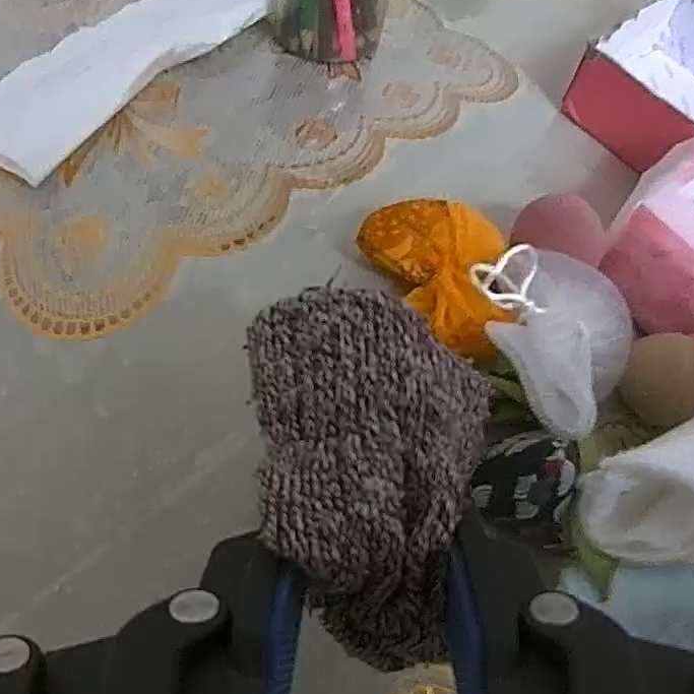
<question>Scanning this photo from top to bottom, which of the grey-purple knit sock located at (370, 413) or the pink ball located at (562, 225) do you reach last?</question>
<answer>The grey-purple knit sock</answer>
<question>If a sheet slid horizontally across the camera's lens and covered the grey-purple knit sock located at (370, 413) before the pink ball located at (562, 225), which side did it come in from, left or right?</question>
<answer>Left</answer>
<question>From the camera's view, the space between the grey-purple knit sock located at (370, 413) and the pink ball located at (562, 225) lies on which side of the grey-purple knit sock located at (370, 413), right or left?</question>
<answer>Right</answer>
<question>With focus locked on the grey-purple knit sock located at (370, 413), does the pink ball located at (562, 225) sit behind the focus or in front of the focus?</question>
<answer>Behind the focus</answer>
